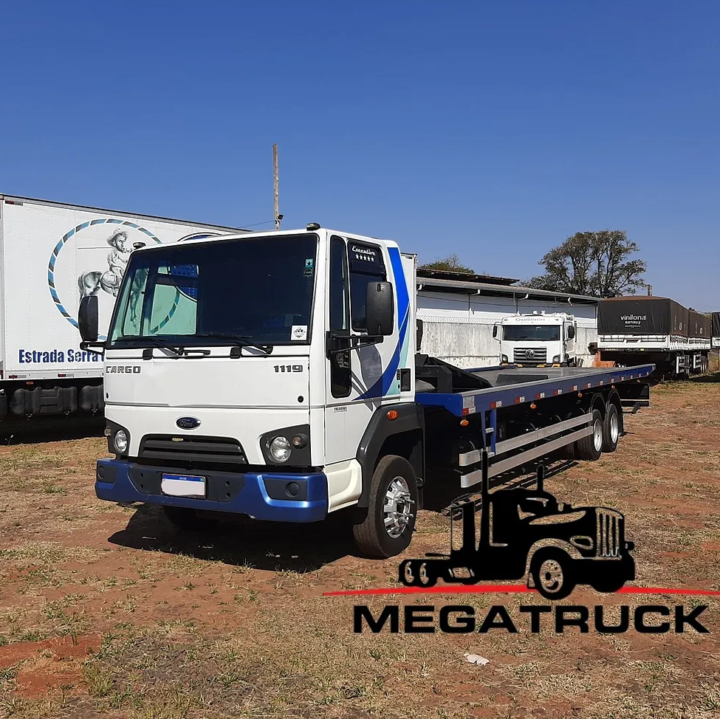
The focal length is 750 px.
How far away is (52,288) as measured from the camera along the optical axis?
11.9m

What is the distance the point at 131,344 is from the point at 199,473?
45.3 inches

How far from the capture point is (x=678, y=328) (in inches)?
1176

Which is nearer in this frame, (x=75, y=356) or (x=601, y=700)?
(x=601, y=700)

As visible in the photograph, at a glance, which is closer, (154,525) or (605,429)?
(154,525)

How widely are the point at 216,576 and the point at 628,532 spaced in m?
3.75

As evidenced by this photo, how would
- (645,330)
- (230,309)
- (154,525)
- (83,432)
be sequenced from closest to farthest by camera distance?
1. (230,309)
2. (154,525)
3. (83,432)
4. (645,330)

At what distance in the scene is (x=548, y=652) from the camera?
4.27 meters

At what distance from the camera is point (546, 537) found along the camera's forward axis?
6305mm

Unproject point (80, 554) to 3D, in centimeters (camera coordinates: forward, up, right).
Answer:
(628, -163, -235)

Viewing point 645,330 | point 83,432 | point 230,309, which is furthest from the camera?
point 645,330

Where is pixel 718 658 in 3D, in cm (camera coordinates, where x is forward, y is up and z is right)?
(420, -168, 202)

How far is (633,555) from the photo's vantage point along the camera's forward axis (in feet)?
20.1

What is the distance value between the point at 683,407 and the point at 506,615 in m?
16.6

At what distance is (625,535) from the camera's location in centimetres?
672

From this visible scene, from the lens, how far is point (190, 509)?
6608 millimetres

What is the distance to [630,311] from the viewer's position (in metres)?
29.1

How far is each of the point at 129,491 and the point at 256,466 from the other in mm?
1088

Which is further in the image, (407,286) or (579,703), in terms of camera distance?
(407,286)

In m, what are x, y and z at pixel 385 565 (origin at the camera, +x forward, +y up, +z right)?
(5.78, -1.60, 0.19)

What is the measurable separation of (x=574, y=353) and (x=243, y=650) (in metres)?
19.9

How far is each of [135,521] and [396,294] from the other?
354 centimetres

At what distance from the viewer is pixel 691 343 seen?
32372mm
